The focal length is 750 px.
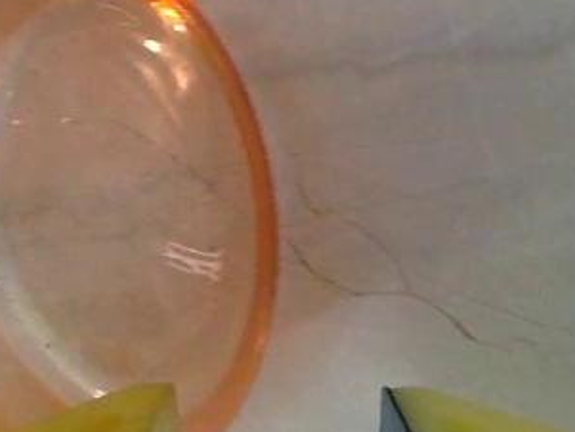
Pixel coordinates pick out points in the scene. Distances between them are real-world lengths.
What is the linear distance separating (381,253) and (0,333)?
9.8 centimetres

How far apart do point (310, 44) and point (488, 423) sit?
0.211 feet

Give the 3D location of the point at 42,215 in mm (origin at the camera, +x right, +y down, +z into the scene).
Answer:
(-52, 0, 158)

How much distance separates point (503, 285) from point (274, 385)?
45mm

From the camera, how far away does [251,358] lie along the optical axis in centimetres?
13.4

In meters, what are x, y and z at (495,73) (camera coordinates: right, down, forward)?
(0.029, -0.020, 0.104)

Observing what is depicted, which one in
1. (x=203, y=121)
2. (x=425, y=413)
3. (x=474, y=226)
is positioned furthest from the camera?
(x=203, y=121)

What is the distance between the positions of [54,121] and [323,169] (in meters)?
0.063

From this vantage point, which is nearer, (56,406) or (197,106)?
(197,106)

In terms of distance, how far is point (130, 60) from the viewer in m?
0.139

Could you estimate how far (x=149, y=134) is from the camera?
139mm

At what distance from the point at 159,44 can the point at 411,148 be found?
0.171 ft

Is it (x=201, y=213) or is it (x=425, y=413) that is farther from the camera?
(x=201, y=213)

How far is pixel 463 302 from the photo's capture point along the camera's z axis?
11.2 cm

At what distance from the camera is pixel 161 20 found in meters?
0.134

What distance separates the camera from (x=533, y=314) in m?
0.106

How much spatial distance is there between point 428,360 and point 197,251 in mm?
45

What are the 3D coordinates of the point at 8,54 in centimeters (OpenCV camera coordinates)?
(-6.0, -3.5, 15.7)

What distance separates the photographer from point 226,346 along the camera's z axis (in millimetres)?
136

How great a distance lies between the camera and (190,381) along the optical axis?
0.465 ft

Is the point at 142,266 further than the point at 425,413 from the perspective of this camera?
Yes

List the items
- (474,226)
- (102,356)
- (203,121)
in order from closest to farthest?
(474,226), (203,121), (102,356)

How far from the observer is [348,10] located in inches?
4.50
